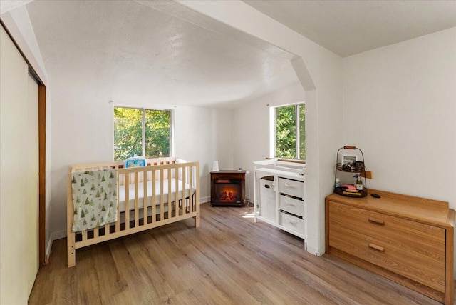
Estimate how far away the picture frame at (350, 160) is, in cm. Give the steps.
Edge pixels: (341, 159), (358, 160)
Physical size ≈ 18.5 cm
Size in the image = √((358 - 341)² + (160 - 159)²) = 17 px
Focal length ≈ 210 px
Distance = focal length × physical size / size in the image = 210 × 18.5 / 17 = 228.5 cm
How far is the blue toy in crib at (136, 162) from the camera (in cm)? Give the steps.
Edge pixels: (124, 162), (146, 160)
Physical size ≈ 34.3 cm
Size in the image = √((146 - 124)² + (162 - 160)²) = 22 px
Distance = focal length × physical size / size in the image = 210 × 34.3 / 22 = 327.4 cm
